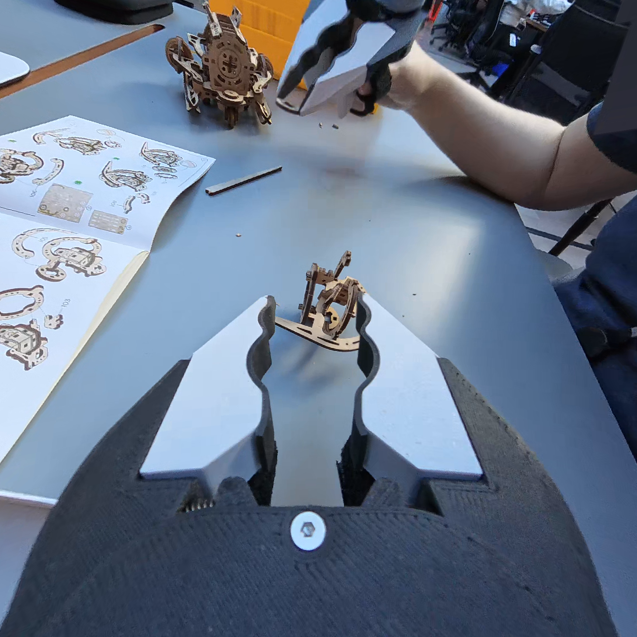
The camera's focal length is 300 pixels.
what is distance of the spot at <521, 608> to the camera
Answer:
The camera is 4.1cm from the spot at <521, 608>.
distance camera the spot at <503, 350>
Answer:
24.9cm or so.
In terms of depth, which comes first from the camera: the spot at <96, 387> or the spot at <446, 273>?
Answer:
That would be the spot at <96, 387>.
